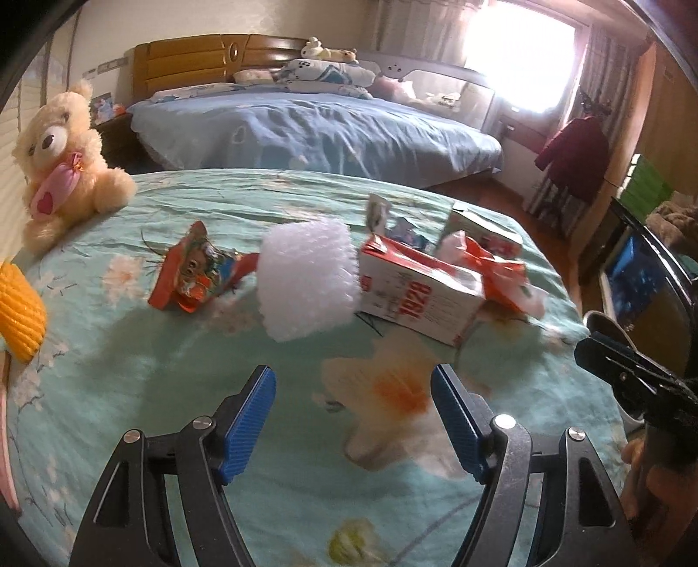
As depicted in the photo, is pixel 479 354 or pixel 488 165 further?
pixel 488 165

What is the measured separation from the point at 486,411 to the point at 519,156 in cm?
274.3

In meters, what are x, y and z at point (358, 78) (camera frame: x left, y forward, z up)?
(-0.033, 1.320, 1.442)

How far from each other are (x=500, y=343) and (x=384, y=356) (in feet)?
0.338

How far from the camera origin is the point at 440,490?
0.115 m

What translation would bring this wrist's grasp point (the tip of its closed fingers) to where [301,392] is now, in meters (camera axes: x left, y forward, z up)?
(0.030, 0.016, -0.019)

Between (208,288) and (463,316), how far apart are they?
0.556 ft

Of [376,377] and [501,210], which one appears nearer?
[376,377]

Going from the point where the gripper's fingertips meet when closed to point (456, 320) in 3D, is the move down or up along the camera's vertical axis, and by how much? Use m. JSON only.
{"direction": "up", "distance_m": 0.021}

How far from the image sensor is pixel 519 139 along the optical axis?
181.7 centimetres

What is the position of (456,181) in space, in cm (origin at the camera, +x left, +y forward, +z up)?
(-46.7, 108.2, 53.9)

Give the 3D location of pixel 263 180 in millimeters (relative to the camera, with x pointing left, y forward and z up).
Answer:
(120, 319, 159)

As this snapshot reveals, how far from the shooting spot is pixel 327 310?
14.3 cm

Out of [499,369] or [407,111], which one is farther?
[407,111]

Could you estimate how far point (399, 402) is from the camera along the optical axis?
152 millimetres

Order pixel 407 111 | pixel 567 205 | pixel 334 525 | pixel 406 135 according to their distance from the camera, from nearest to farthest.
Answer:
pixel 334 525 → pixel 406 135 → pixel 407 111 → pixel 567 205

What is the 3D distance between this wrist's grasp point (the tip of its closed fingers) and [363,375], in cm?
3.4

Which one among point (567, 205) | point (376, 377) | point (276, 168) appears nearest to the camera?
point (376, 377)

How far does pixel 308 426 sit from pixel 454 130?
119.7 cm

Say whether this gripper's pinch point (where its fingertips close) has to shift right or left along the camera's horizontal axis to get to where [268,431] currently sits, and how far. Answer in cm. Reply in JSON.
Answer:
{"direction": "left", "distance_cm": 4.6}

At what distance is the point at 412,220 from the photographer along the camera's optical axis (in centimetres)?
30.7

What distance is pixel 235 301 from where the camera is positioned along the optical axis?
0.182 m

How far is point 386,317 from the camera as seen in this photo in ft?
0.622

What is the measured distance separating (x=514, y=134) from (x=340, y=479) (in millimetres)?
2802

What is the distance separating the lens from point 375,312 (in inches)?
7.50

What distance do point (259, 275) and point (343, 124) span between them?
0.503 metres

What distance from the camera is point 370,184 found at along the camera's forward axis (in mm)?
355
